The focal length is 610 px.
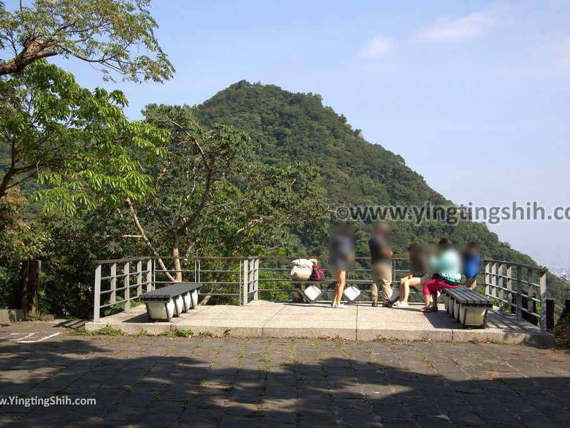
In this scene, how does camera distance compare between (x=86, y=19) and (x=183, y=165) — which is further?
(x=183, y=165)

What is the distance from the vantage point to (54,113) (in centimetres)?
1180

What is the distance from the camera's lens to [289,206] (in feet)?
82.1

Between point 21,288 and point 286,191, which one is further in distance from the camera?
point 286,191

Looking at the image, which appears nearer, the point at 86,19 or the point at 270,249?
the point at 86,19

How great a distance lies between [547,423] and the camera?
209 inches

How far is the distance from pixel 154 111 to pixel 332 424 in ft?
62.3

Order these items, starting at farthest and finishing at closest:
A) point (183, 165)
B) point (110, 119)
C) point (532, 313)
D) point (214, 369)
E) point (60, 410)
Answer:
point (183, 165)
point (110, 119)
point (532, 313)
point (214, 369)
point (60, 410)

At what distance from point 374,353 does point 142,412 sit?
3.98 m

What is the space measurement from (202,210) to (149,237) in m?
2.53

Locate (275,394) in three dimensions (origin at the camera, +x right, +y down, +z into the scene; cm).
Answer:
(-9, 181, 617)

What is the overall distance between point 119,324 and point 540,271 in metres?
6.86

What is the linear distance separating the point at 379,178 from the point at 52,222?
35328 millimetres

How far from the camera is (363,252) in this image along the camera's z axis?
2668 centimetres

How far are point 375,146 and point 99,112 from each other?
165ft

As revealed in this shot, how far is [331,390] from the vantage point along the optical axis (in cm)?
639

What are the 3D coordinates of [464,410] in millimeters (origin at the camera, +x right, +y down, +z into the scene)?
(1657, 1813, 5696)

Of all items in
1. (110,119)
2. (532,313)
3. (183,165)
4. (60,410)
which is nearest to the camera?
(60,410)

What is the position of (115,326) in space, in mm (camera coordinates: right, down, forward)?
(-2794, 1864, 10129)

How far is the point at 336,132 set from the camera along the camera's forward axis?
61664 mm

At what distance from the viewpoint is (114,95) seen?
13.0 metres

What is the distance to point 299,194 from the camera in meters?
25.8

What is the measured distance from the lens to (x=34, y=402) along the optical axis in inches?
225
